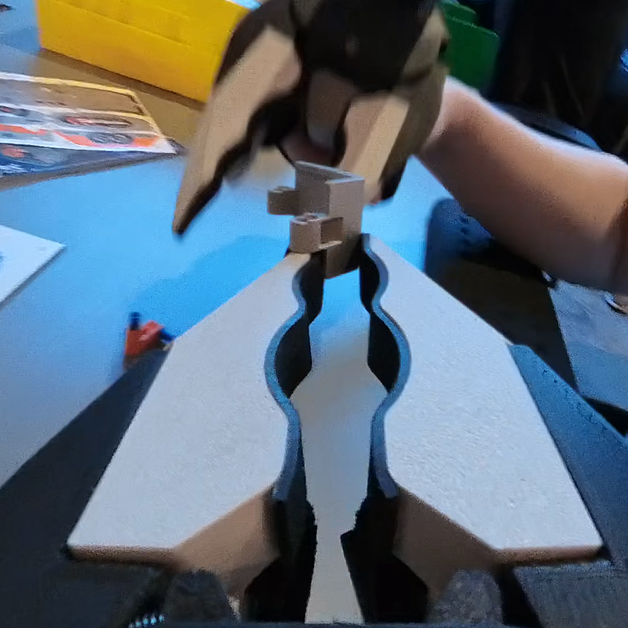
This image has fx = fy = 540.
Could you estimate how far the yellow bin located at x=128, y=27 is from the camera?
Answer:
approximately 0.511 meters
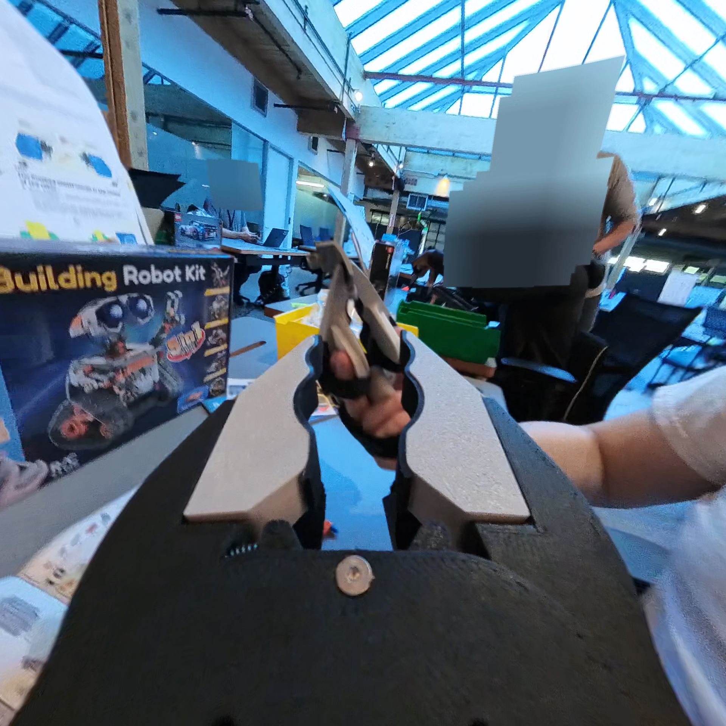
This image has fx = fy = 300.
Could you estimate how far the grey table located at x=353, y=491 is from the camera?
Answer:
approximately 0.368 meters
